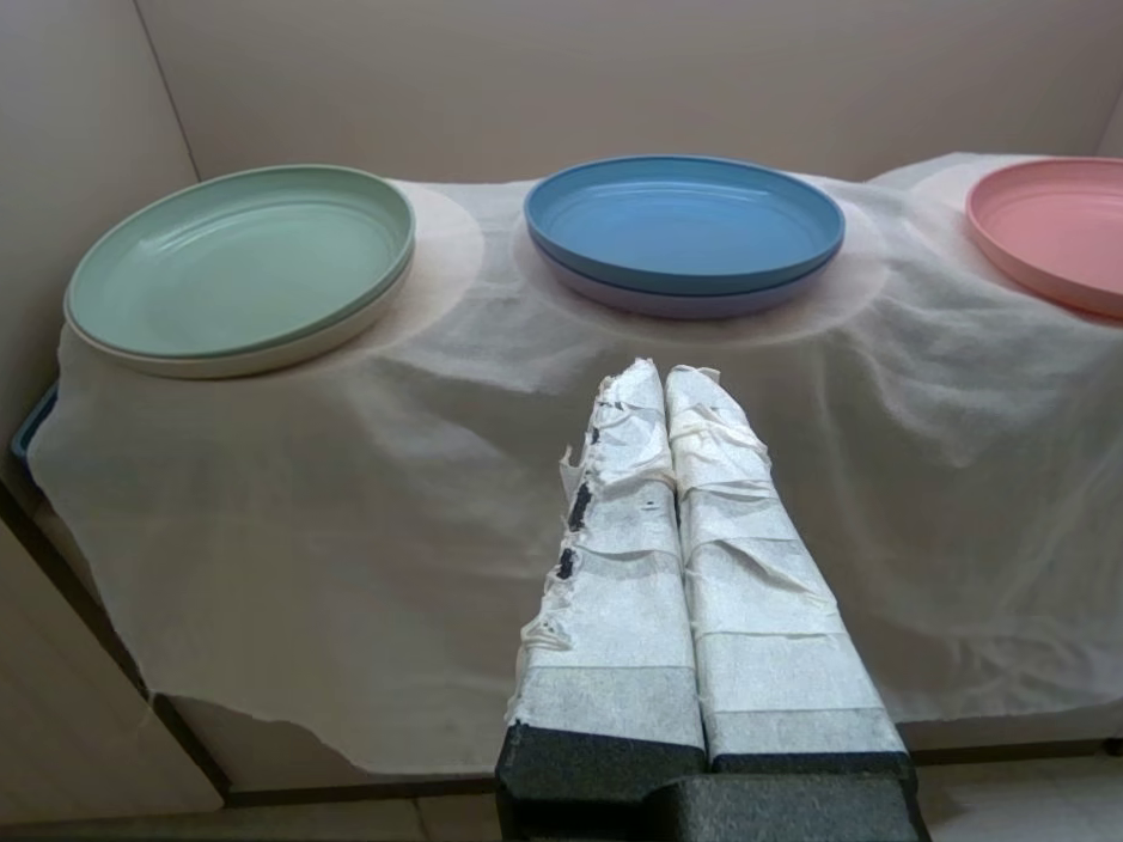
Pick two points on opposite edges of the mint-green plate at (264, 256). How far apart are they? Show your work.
True size: about 19.3 cm
Endpoints: (66, 301), (413, 224)
Apparent size = sqrt((413 - 66)^2 + (301 - 224)^2) = 355 px
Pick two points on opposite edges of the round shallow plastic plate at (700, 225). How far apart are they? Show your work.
True size: about 19.4 cm
Endpoints: (529, 225), (843, 225)
Apparent size = 843 - 529 = 314 px
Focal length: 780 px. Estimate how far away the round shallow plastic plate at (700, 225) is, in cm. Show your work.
Depth = focal length * true size / apparent size = 780 * 19.4 / 314 = 48.2 cm
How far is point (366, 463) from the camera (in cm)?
40.6
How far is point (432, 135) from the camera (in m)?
0.66
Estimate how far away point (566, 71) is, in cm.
63.3
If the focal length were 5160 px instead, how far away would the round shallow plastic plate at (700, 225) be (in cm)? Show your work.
Depth = focal length * true size / apparent size = 5160 * 19.4 / 314 = 318.8 cm
